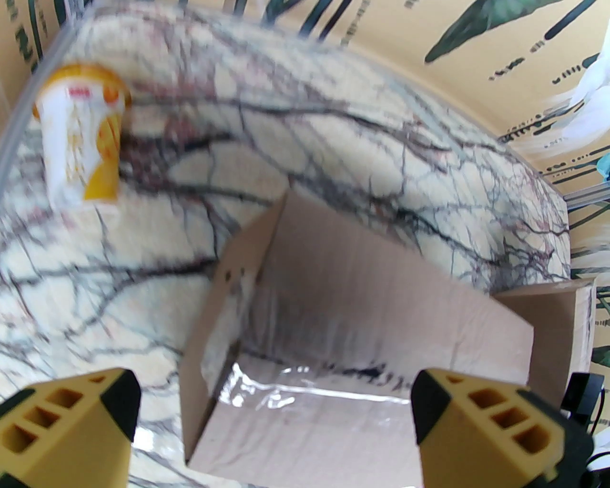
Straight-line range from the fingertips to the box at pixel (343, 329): 5.0 cm.
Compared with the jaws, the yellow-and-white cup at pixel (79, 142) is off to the left.
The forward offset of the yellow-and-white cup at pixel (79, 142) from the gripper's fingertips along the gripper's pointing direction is 14.8 cm.
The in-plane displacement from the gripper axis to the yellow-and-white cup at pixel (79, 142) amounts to 13.5 cm left and 5.5 cm up.
